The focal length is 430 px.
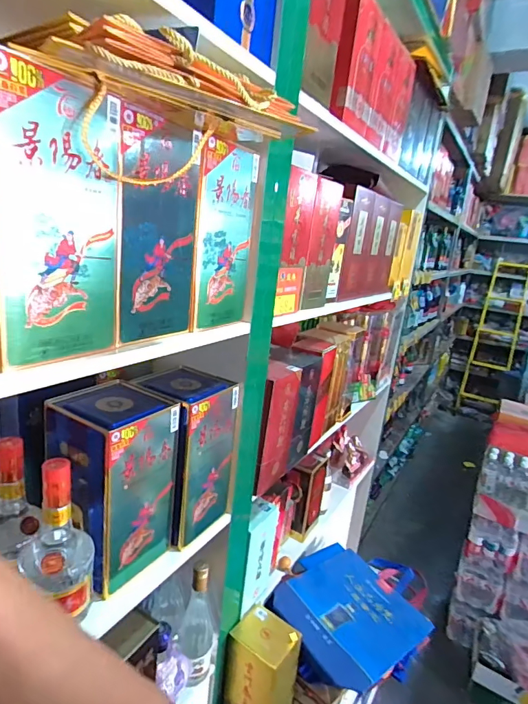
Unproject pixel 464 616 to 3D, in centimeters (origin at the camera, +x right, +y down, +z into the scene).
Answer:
(94.0, 123.9, 202.8)

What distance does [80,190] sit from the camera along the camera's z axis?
0.44m

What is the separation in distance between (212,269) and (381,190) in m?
0.83

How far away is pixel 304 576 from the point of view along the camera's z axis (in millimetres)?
1217

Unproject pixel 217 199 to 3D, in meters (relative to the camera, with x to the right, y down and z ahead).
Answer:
(-0.068, -0.222, 0.632)

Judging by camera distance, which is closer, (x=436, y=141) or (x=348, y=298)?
(x=348, y=298)

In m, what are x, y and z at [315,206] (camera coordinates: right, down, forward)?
(0.106, -0.301, 0.895)

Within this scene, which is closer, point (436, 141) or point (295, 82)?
point (295, 82)

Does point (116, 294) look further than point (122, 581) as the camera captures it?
No

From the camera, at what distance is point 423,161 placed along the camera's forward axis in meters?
1.63

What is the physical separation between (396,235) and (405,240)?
9.1cm

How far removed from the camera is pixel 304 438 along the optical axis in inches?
43.51

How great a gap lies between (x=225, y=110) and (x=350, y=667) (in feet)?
3.86

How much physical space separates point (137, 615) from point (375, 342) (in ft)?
4.23

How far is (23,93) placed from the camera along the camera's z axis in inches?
14.71

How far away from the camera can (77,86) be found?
16.11 inches

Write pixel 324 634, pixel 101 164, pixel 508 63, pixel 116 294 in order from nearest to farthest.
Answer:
pixel 101 164, pixel 116 294, pixel 324 634, pixel 508 63

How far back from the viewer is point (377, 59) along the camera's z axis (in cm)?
101.4

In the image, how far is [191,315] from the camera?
2.115 ft

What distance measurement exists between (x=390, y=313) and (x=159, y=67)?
56.54 inches

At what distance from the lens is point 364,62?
94.7 centimetres

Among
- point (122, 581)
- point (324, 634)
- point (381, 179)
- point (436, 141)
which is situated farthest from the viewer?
point (436, 141)

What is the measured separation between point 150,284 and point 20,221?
18.4 centimetres
